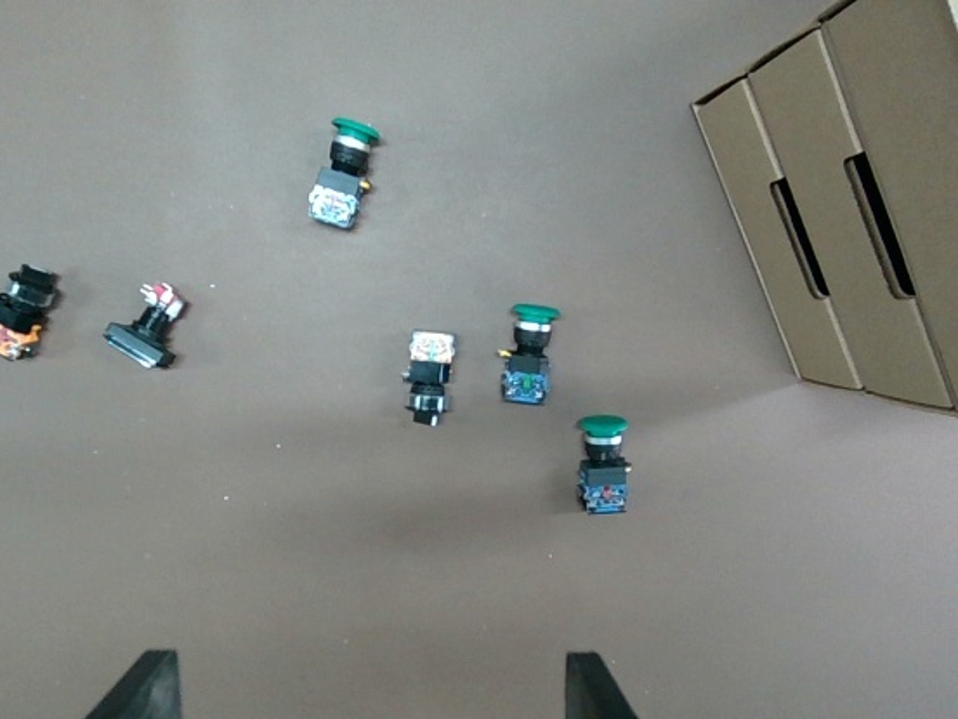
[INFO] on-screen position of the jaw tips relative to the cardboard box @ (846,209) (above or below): below
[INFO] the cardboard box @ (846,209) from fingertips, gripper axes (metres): right: 0.278 / up: 0.158 / forward: 0.255
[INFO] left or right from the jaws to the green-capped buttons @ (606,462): right
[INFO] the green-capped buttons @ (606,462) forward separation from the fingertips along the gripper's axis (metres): 0.390
